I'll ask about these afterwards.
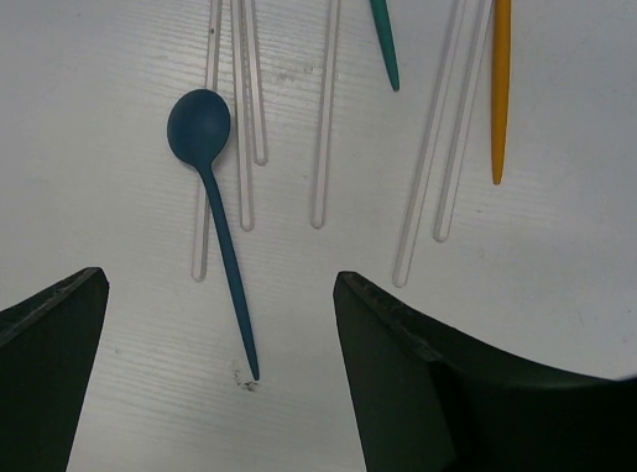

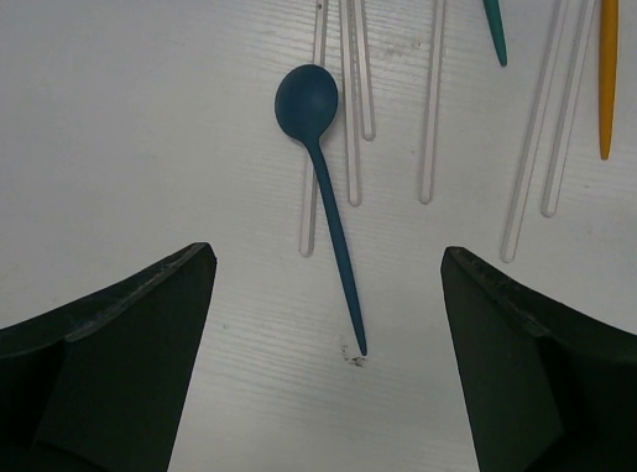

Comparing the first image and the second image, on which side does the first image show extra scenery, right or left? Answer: right
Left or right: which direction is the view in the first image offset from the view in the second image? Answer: right
